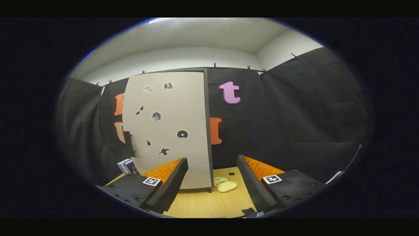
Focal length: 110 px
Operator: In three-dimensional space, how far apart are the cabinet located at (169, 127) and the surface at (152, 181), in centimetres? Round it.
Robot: approximately 35 cm
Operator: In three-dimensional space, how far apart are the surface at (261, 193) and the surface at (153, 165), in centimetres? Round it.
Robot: approximately 48 cm
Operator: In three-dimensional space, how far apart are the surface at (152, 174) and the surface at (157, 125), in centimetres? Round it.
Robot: approximately 34 cm
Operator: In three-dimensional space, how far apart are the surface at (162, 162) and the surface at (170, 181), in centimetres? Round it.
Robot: approximately 38 cm
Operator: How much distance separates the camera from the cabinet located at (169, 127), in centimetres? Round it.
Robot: approximately 40 cm
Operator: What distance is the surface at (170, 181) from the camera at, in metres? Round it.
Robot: approximately 0.09 m
